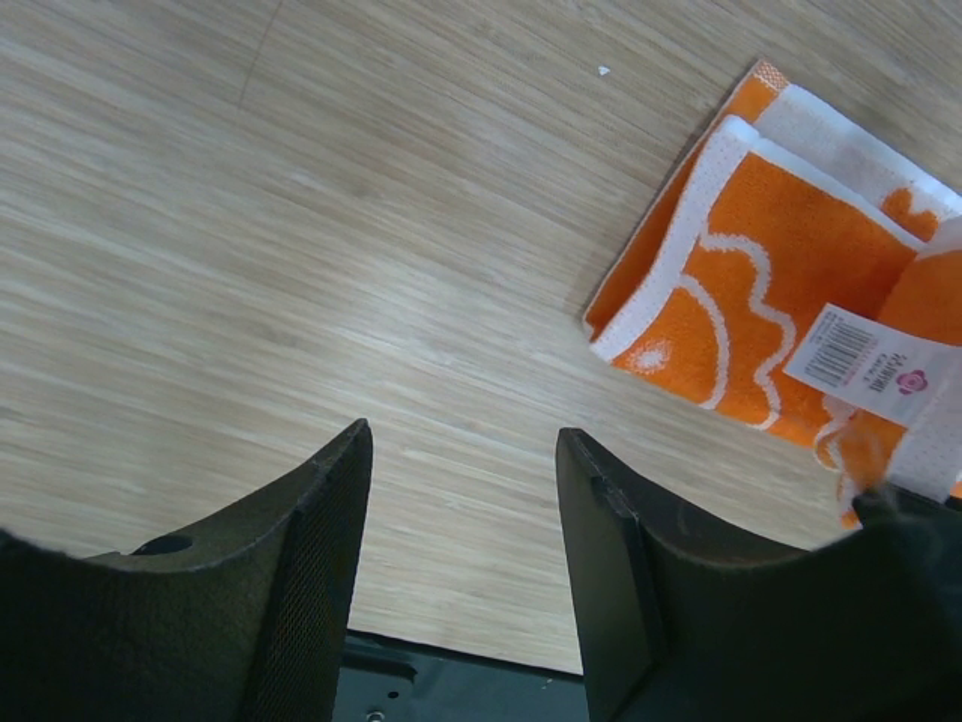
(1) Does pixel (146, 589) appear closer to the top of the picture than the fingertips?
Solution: No.
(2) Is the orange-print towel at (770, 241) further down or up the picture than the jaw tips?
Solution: In the picture, the orange-print towel at (770, 241) appears further up.
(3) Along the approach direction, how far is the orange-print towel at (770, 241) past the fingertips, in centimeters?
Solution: Close to 11.5 centimeters.
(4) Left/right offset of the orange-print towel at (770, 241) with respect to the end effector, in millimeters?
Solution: Roughly 126 millimeters to the right for the orange-print towel at (770, 241).
